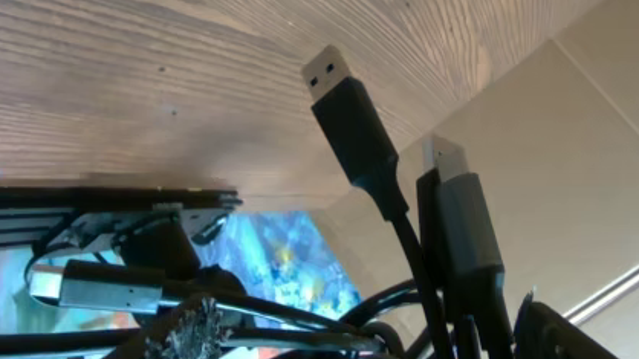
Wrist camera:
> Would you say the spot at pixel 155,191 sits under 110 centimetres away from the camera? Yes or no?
Yes
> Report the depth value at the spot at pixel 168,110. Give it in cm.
41.1 centimetres
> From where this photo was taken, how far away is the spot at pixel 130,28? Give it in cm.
31.0 centimetres
